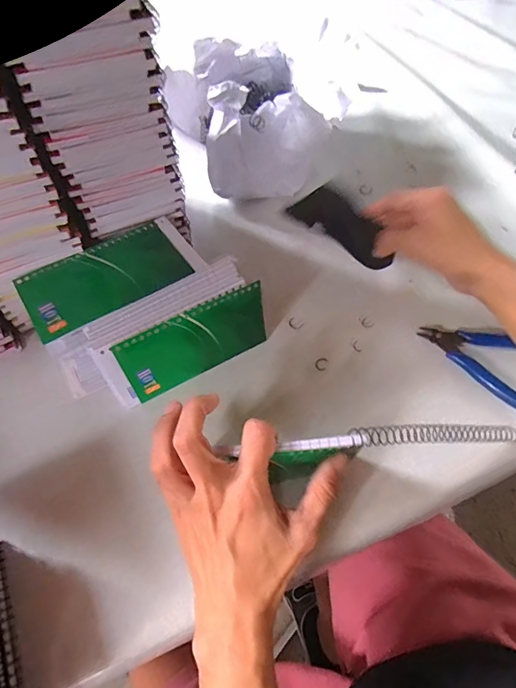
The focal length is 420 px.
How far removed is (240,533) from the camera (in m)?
0.250

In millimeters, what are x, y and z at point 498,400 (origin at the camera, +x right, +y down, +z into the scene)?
(213, 50, 370)

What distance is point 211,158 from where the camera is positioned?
1.486 ft

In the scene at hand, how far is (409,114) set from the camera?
1.981ft

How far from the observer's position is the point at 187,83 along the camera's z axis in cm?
51.2

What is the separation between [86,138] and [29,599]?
0.331 metres

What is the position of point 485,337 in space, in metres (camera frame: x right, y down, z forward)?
(0.217, -0.006, 0.398)

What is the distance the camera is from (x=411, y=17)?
78.6cm

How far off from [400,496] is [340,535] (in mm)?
56

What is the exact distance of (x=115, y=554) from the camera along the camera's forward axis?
30.9cm

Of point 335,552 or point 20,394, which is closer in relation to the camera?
point 335,552

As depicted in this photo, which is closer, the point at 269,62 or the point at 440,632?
the point at 440,632

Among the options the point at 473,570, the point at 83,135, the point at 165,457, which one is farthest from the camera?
the point at 473,570

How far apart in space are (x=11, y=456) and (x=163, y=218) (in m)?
0.247

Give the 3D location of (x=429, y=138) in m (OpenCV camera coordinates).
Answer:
(0.232, -0.278, 0.565)

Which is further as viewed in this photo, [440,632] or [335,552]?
[440,632]

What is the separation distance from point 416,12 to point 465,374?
2.544 ft

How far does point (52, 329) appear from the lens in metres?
0.316

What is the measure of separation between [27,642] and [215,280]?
28.7 centimetres

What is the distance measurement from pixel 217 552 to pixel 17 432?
222 millimetres

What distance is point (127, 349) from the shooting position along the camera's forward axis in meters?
0.323

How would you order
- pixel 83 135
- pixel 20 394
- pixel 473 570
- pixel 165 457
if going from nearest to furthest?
1. pixel 165 457
2. pixel 83 135
3. pixel 20 394
4. pixel 473 570

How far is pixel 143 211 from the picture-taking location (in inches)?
15.01
